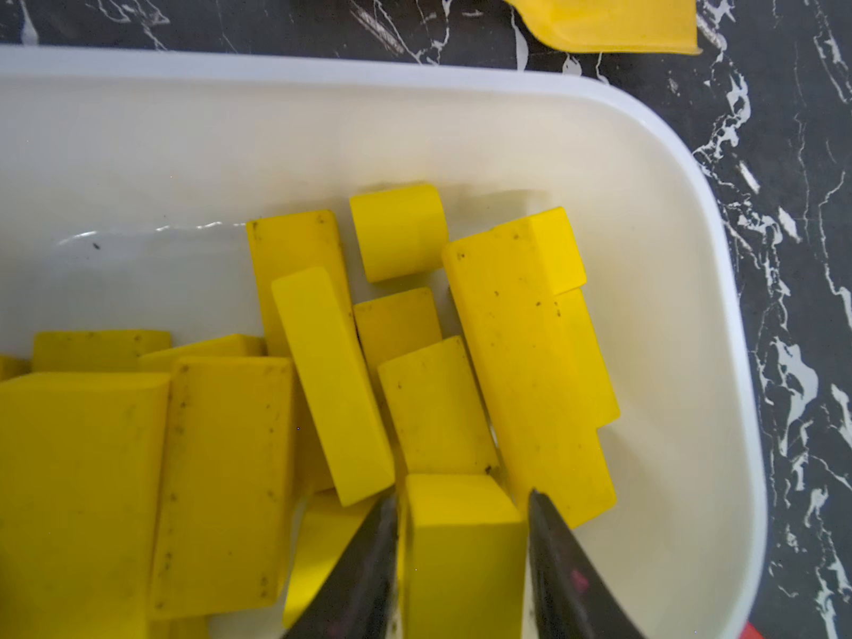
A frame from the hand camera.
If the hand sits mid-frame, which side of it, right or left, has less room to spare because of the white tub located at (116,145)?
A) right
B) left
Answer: B
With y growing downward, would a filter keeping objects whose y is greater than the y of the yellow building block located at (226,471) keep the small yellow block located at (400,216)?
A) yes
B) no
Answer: B
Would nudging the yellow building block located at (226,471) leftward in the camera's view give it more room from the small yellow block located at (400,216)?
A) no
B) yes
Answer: B
